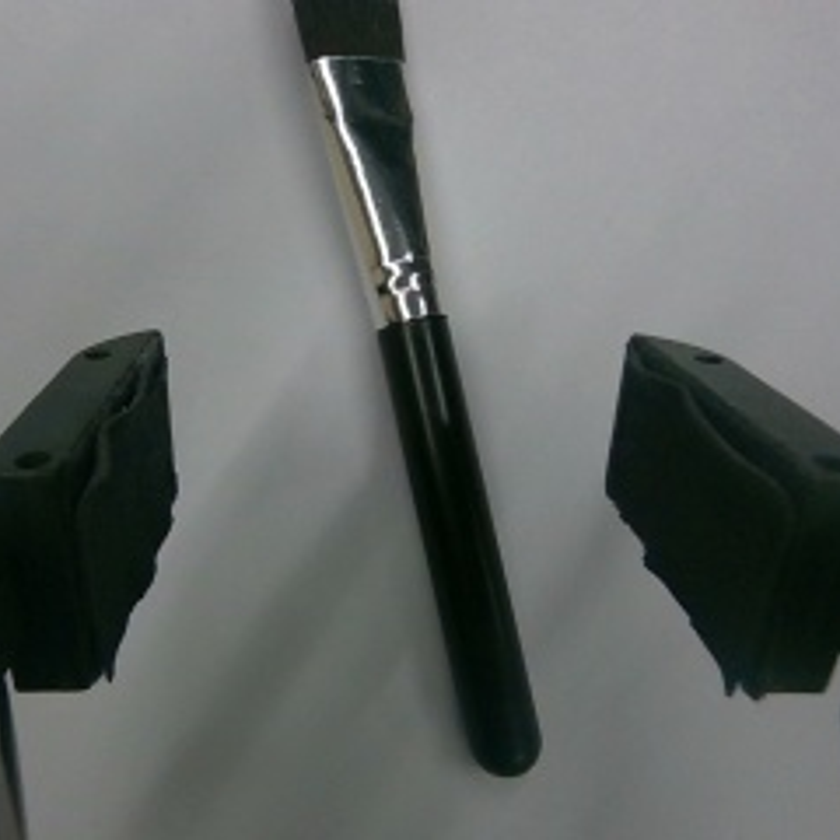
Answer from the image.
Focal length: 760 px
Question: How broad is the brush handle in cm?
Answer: Approximately 1.1cm

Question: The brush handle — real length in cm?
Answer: Approximately 7.5cm

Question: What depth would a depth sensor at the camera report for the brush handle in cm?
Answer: Approximately 12.3cm

